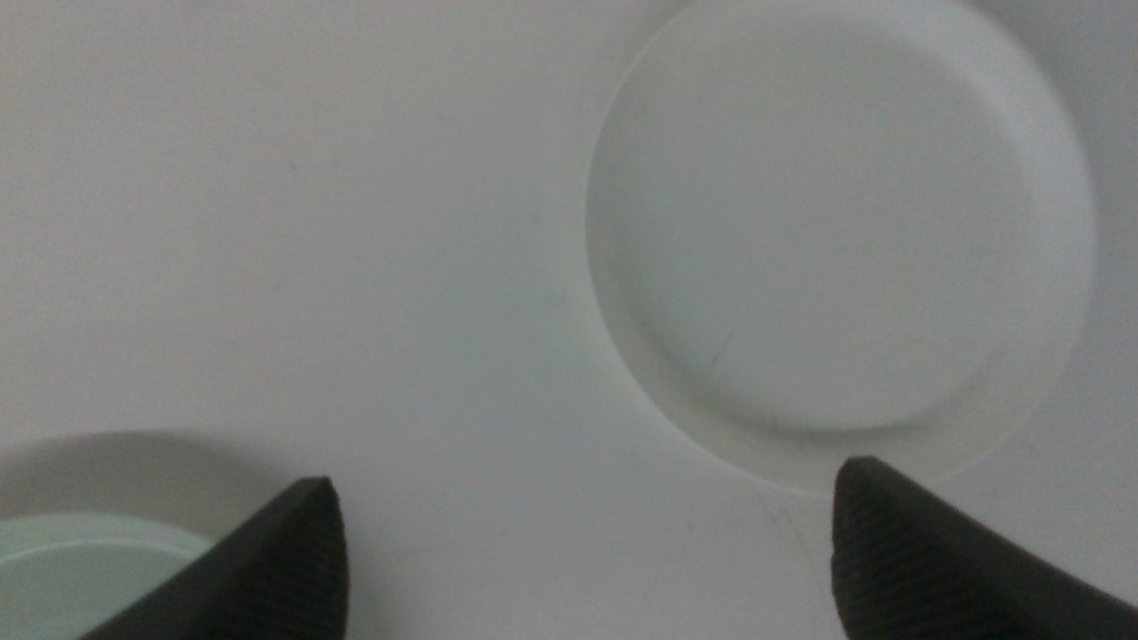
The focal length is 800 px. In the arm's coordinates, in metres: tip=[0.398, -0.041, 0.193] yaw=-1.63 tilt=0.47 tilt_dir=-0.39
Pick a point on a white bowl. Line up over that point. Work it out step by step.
White bowl: pixel (838, 232)
Going straight down, the gripper lands at: (510, 451)
Offset right in the image ≈ 0.121 m
Offset up in the image ≈ 0.074 m
Image right, in the arm's axes = (cos(yaw), sin(yaw)) = (cos(-1.63), sin(-1.63)) = (-0.059, -0.998)
Image up, in the arm's axes = (-sin(yaw), cos(yaw)) = (0.998, -0.059)
Move = offset right × image right + offset up × image up = 0.121 × (-0.059, -0.998) + 0.074 × (0.998, -0.059) = (0.067, -0.125) m
New position = tip + move = (0.398, -0.041) + (0.067, -0.125) = (0.465, -0.166) m
Distance to move = √(0.067² + (-0.125)²) = 0.142 m
Lined up already (within 0.02 m)? 0.142 ≥ 0.02, so no
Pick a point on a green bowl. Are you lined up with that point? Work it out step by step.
Green bowl: pixel (89, 568)
Going straight down, the gripper lands at: (510, 451)
Offset right in the image ≈ -0.133 m
Offset up in the image ≈ -0.031 m
Image right, in the arm's axes = (cos(yaw), sin(yaw)) = (cos(-1.63), sin(-1.63)) = (-0.059, -0.998)
Image up, in the arm's axes = (-sin(yaw), cos(yaw)) = (0.998, -0.059)
Move = offset right × image right + offset up × image up = -0.133 × (-0.059, -0.998) + (-0.031) × (0.998, -0.059) = (-0.023, 0.135) m
New position = tip + move = (0.398, -0.041) + (-0.023, 0.135) = (0.375, 0.094) m
Distance to move = √((-0.023)² + 0.135²) = 0.137 m
Lined up (within 0.02 m)? 0.137 ≥ 0.02, so no
